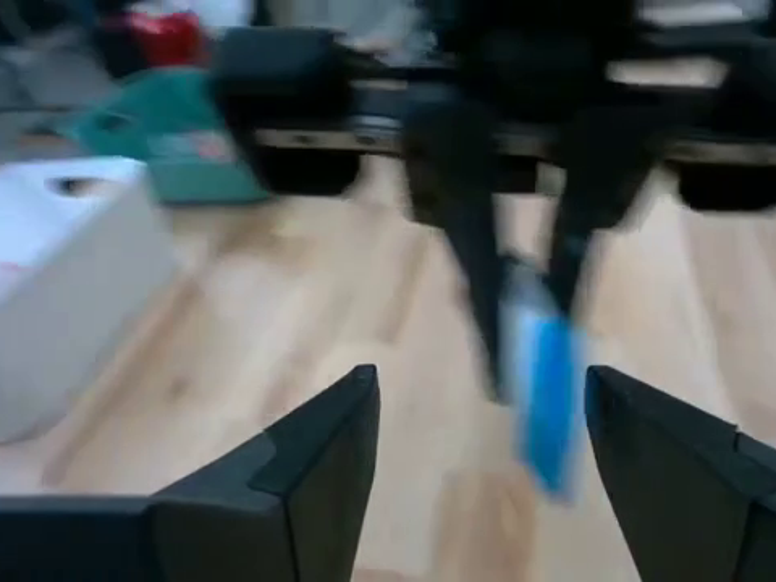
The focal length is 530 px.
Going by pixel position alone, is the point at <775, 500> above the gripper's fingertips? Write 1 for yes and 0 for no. 0
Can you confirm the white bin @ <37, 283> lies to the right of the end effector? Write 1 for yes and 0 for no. 0
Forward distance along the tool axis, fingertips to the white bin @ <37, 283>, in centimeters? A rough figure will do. 18
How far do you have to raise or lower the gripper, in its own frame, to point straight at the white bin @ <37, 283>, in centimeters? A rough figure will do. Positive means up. -4
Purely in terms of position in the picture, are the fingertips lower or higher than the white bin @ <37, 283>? lower
